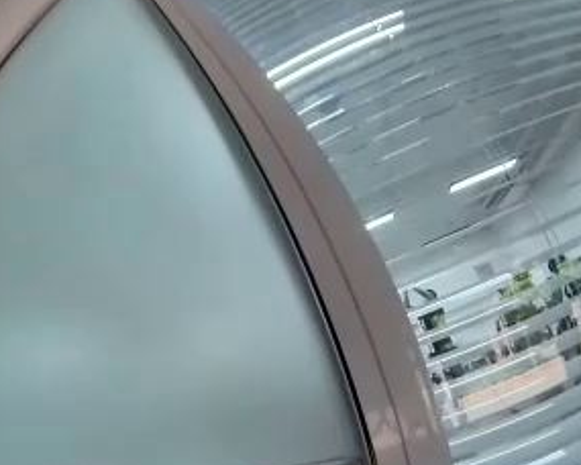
- Compute the depth of point (335, 445) in camera coordinates. (Unit: cm) Return JSON.
- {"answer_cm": 22.7}
- How far does point (314, 380) sit from point (441, 178) (cm)? Return JSON.
- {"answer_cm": 21.4}
- Judging from the image, how far is point (353, 311) from point (304, 463) (cm)? Return JSON.
- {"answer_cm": 13.8}
- What depth does the camera see point (304, 463) at (cm)? Return JSON.
- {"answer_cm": 22.4}
